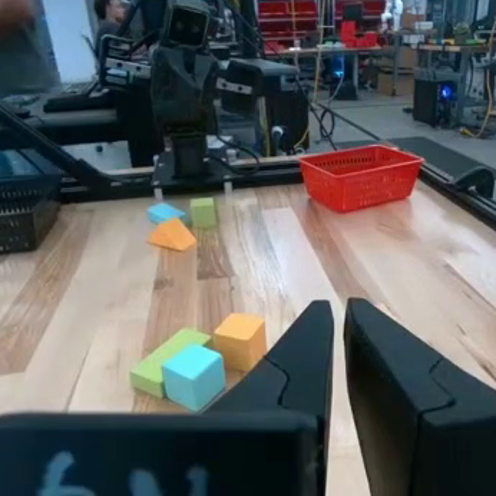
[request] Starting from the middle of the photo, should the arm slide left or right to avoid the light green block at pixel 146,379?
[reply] right
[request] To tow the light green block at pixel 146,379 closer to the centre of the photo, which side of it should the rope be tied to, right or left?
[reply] right
